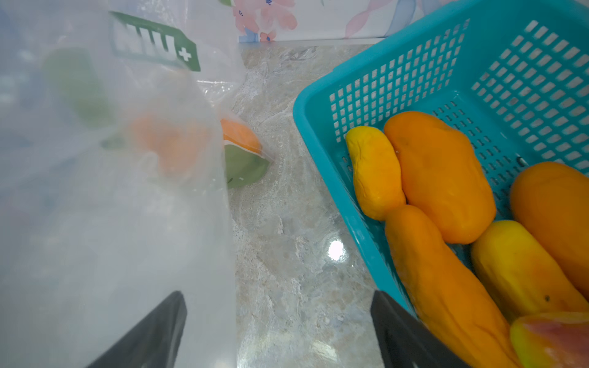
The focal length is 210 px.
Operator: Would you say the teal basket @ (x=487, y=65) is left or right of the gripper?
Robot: right
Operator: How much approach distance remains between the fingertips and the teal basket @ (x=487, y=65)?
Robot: about 22.7 centimetres
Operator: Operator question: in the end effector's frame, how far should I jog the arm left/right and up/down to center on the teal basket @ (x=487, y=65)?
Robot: right 25.2 centimetres, then up 9.6 centimetres
